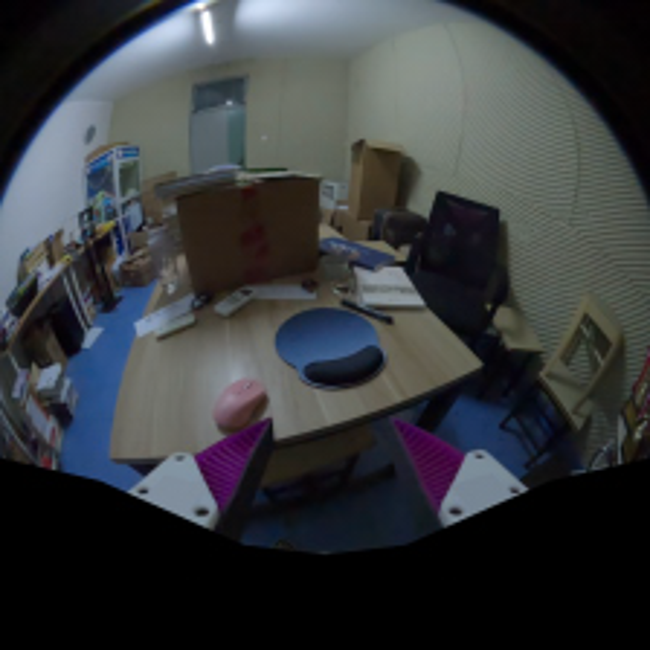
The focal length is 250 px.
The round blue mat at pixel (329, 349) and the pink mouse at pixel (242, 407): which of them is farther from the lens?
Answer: The round blue mat.
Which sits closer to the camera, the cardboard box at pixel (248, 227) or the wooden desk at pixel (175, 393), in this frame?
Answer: The wooden desk.
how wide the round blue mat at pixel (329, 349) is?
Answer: Approx. 21.8 cm.
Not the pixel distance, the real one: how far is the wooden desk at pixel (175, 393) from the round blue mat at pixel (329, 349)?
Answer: Approx. 33.0 cm.
